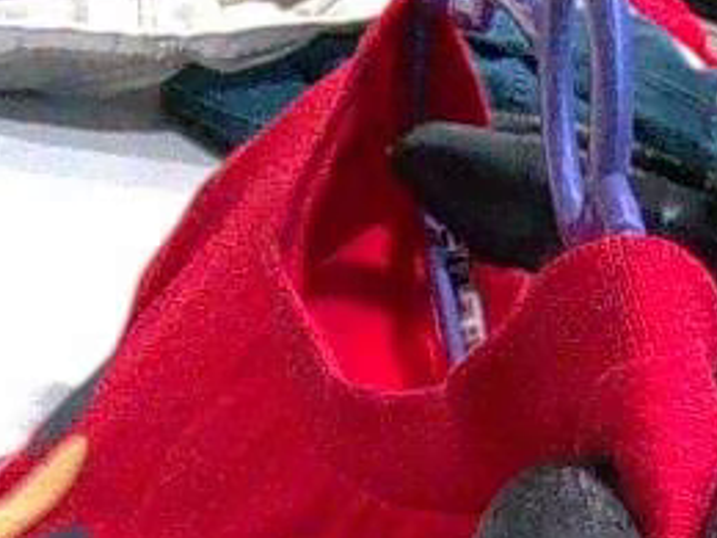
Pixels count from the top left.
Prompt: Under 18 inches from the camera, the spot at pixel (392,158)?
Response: yes

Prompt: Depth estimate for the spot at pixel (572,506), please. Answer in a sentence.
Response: The spot at pixel (572,506) has a depth from the camera of 2.9 inches.

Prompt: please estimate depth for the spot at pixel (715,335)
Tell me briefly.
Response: The spot at pixel (715,335) sits 3.7 inches from the camera.

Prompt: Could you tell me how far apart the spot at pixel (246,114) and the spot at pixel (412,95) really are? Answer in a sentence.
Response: The spot at pixel (412,95) lies at a distance from the spot at pixel (246,114) of about 13.9 inches.

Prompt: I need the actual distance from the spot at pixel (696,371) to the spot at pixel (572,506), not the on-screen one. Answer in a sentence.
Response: A string stretched from the spot at pixel (696,371) to the spot at pixel (572,506) would measure 0.8 inches.

